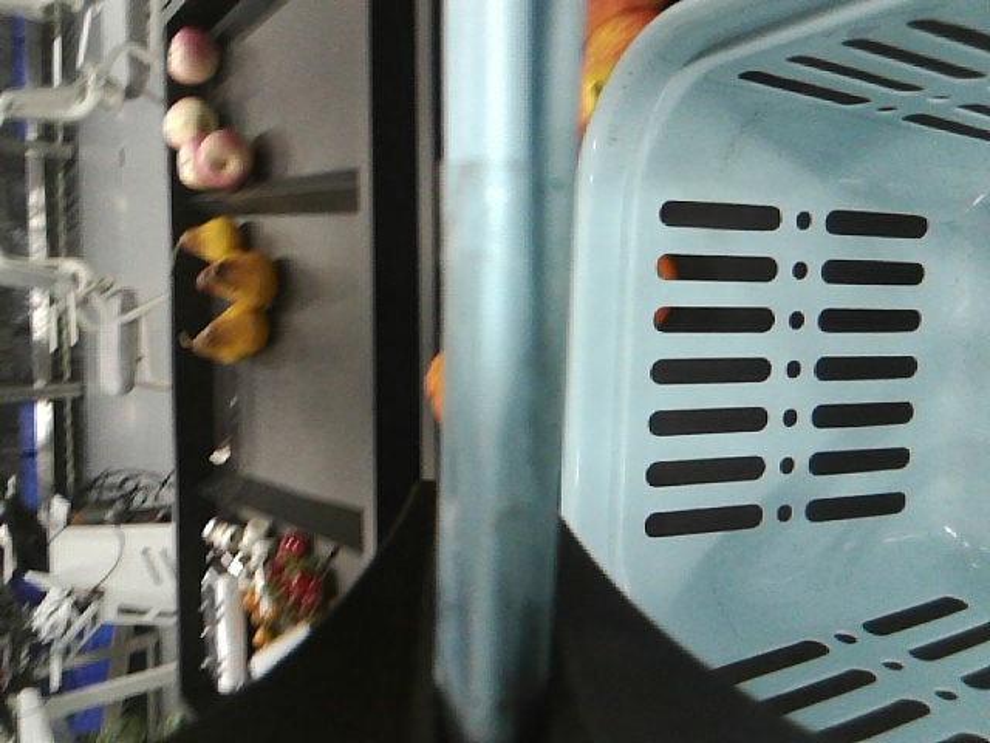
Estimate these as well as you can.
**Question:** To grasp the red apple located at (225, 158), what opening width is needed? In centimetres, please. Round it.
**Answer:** 9 cm

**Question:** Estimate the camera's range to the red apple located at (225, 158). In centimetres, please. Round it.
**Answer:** 112 cm

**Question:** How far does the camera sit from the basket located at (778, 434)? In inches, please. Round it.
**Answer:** 11 in

